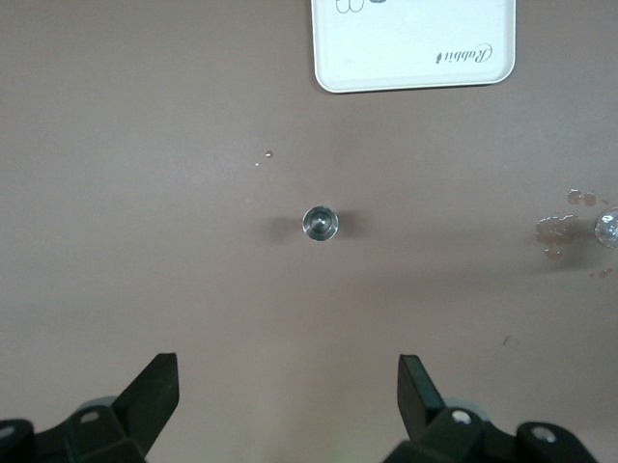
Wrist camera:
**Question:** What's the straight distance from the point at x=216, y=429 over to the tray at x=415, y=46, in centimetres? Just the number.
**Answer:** 72.9

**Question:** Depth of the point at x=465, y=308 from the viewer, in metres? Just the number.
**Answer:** 0.630

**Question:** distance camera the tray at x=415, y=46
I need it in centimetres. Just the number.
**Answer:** 57.7

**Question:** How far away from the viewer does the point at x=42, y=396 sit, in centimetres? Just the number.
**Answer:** 66.7

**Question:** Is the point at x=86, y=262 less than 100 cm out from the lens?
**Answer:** Yes

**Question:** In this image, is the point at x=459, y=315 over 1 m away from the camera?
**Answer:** No

